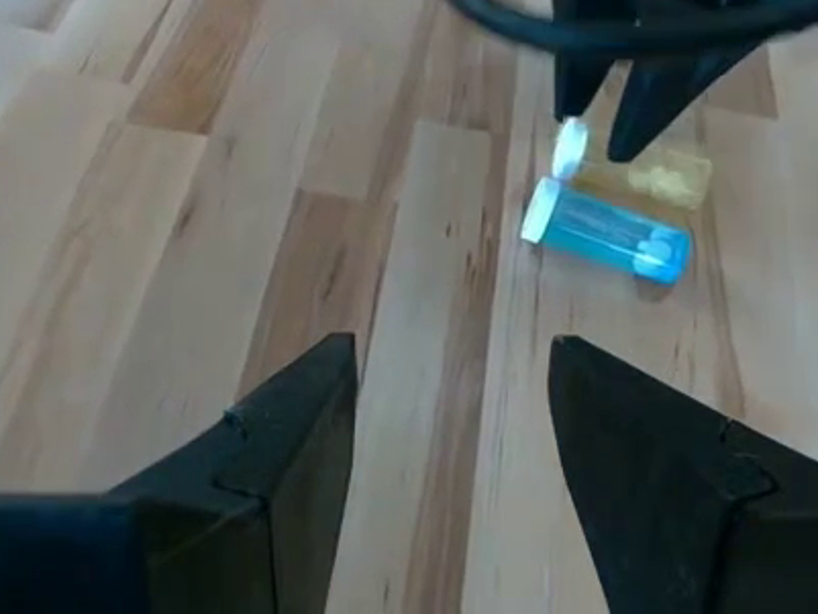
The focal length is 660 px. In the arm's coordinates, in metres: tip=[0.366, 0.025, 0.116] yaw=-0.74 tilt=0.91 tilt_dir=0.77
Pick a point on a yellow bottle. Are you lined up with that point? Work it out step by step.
Yellow bottle: at (670, 174)
Spot straight below the gripper: (409, 515)
Offset right in the picture: about 0.119 m
Offset up in the picture: about 0.145 m
Picture right, in the arm's axes = (cos(yaw), sin(yaw)) = (cos(-0.74), sin(-0.74)) = (0.738, -0.674)
Picture up, in the arm's axes = (-sin(yaw), cos(yaw)) = (0.674, 0.738)
Move = offset right * picture right + offset up * picture up = 0.119 * (0.738, -0.674) + 0.145 * (0.674, 0.738) = (0.186, 0.027) m
New position = tip + move = (0.366, 0.025) + (0.186, 0.027) = (0.552, 0.052) m
Length of the move = sqrt(0.186^2 + 0.027^2) = 0.188 m
Lined up (within 0.02 m)? 0.188 >= 0.02, so no
